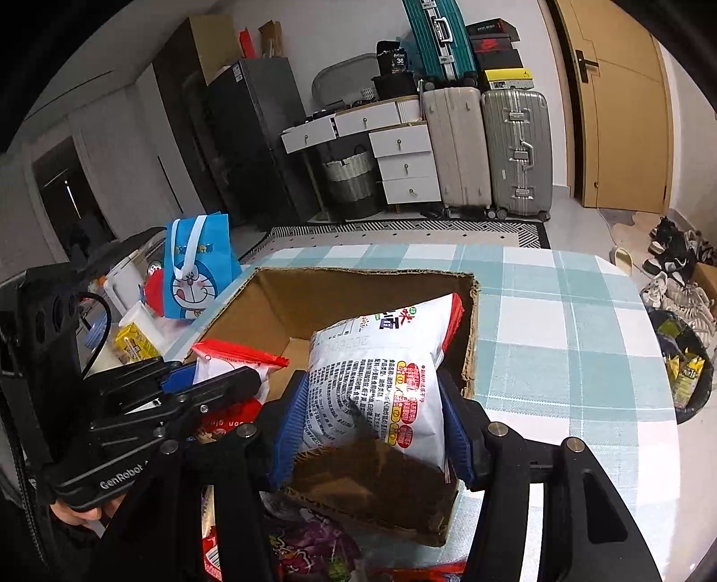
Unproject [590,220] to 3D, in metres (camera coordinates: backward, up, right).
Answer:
(-1.421, 0.641, 1.557)

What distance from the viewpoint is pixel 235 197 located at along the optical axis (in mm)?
2461

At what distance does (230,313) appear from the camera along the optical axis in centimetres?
26.8

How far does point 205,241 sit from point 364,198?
169.8 centimetres

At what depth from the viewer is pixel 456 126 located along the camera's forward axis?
138.3cm

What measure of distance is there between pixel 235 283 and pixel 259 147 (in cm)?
198.5

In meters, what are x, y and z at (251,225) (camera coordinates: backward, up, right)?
(-2.757, 0.937, -1.345)

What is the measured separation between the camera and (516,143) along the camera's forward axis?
1273mm

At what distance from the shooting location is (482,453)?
2.64 inches

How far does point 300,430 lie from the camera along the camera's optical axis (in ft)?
0.306

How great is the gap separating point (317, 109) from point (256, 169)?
797 millimetres

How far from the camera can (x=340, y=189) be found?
205.2 cm

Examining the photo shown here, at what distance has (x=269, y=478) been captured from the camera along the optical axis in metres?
0.061

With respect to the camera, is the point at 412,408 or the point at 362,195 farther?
the point at 362,195

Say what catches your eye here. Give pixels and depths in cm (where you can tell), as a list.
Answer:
- yellow carton (135, 345)
- blue cartoon bag (197, 269): 60.4 cm
- table (560, 336): 27.2 cm

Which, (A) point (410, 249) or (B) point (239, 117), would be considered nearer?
(A) point (410, 249)

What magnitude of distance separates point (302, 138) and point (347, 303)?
2.052 meters
